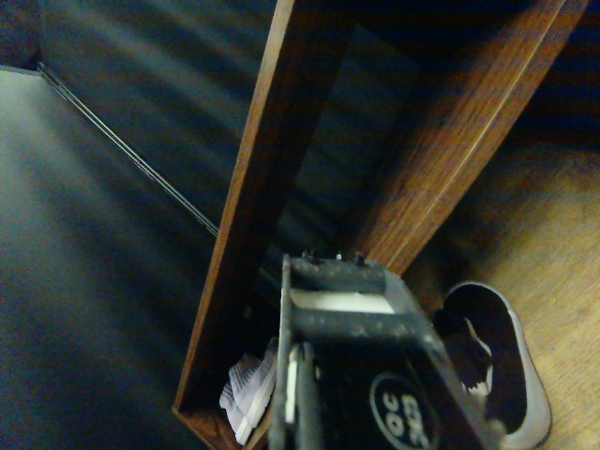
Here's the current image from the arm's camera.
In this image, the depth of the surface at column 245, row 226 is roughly 26 centimeters.
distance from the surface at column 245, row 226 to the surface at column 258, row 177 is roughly 5 centimeters
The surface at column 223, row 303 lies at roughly 32 centimeters from the camera.
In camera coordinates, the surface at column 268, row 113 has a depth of 20 centimeters.
